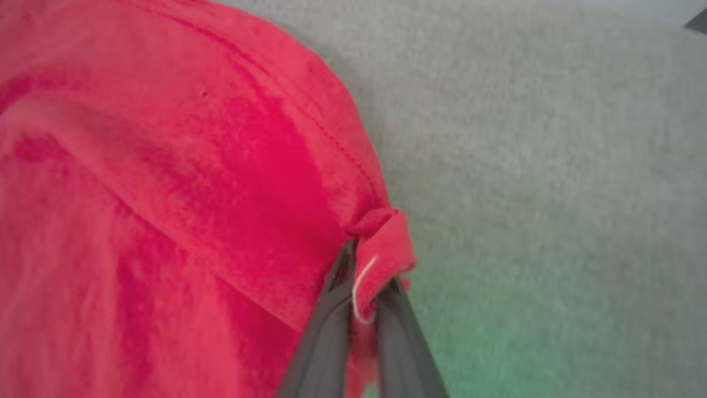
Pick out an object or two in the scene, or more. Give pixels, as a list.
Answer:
- garment (162, 192)

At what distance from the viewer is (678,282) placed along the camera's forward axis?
0.10m

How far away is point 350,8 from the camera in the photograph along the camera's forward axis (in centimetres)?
15.2

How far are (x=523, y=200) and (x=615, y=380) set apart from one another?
73 mm

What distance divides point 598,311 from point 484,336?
0.04 m

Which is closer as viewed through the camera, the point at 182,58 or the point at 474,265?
the point at 474,265

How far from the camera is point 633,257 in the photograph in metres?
0.11

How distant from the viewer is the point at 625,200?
0.11m

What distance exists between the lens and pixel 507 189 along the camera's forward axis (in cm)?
11.8

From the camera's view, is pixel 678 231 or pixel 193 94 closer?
pixel 678 231

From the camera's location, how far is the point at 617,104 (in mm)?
121

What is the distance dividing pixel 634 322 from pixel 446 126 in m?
0.10

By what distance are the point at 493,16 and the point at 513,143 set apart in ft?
0.22

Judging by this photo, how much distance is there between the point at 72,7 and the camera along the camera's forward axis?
0.17m

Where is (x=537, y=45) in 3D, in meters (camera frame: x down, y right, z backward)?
(-0.072, 0.086, -0.132)

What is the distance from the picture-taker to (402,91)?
0.14 metres

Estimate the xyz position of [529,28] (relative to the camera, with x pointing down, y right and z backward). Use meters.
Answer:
(-0.081, 0.084, -0.134)

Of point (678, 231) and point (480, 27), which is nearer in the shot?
point (678, 231)
